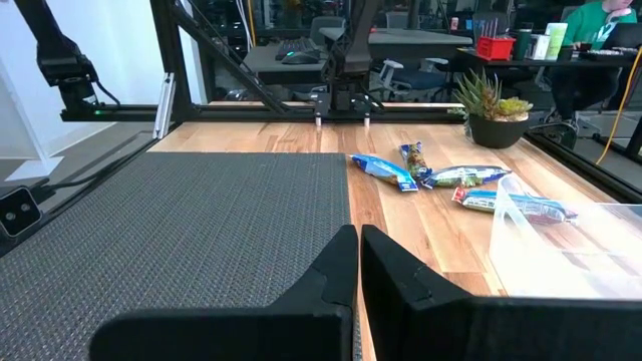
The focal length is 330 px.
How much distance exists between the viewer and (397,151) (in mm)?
578

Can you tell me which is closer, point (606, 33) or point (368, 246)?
point (368, 246)

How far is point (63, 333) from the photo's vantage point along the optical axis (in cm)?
25.0

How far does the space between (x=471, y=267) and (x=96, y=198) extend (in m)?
0.465

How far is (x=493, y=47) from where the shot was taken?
2222 mm

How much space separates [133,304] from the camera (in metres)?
0.275

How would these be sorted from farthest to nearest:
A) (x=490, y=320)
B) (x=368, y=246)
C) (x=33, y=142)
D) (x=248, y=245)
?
(x=33, y=142), (x=248, y=245), (x=368, y=246), (x=490, y=320)

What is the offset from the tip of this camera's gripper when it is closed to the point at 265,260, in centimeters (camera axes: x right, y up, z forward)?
(-6.9, -6.0, 21.7)

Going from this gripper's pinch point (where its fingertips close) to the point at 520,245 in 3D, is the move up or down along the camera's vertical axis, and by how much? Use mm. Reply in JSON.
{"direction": "down", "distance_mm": 36}

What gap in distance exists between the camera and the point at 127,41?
9.111 feet

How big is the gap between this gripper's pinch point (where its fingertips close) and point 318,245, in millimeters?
244

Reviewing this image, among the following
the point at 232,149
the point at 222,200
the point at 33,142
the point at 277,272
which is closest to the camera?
the point at 277,272

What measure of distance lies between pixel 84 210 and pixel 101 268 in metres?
0.135

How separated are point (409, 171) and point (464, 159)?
0.126 meters

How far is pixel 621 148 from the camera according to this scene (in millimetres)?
2827

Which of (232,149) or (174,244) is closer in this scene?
(174,244)

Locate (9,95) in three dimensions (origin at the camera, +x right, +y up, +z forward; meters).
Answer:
(-1.926, 0.527, 1.985)

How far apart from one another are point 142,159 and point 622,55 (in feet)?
9.915

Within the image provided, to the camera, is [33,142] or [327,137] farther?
[33,142]

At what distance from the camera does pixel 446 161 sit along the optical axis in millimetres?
544

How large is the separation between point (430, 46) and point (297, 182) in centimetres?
88.3

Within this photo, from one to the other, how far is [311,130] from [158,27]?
1.184ft

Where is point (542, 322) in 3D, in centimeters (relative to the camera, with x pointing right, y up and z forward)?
(2.4, -1.5, 3.5)

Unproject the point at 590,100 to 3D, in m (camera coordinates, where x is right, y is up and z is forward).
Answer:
(2.246, 0.683, 2.725)

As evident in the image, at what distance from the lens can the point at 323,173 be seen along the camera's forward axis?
498mm

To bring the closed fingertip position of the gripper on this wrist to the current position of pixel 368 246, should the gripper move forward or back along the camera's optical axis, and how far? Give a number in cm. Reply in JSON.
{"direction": "back", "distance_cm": 2.3}

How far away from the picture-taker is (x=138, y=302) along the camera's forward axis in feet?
0.909
